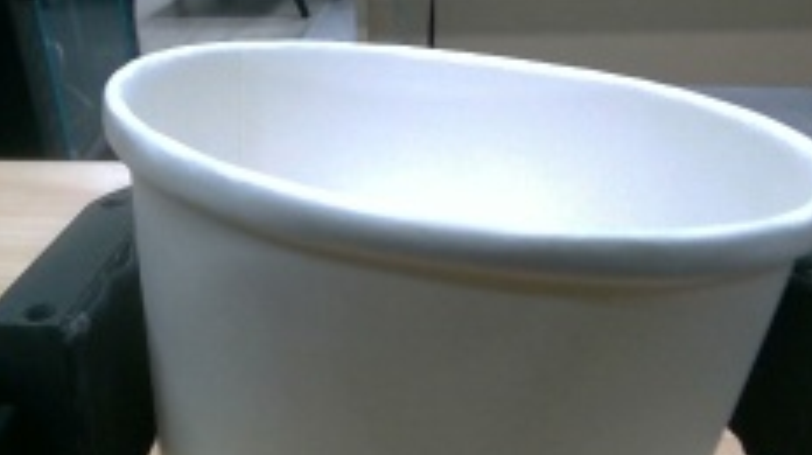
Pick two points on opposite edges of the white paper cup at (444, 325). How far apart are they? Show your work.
Physical size ≈ 5.4 cm
Edge pixels: (152, 325), (768, 325)
Size in the image = 768 - 152 = 616 px
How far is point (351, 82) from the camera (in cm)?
12.2
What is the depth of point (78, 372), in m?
0.067
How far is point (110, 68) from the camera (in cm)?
186.1
